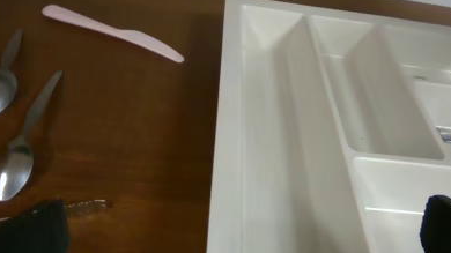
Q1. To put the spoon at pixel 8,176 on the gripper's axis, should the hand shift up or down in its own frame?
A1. down

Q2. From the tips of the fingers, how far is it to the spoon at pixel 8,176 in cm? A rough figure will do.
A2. 22 cm

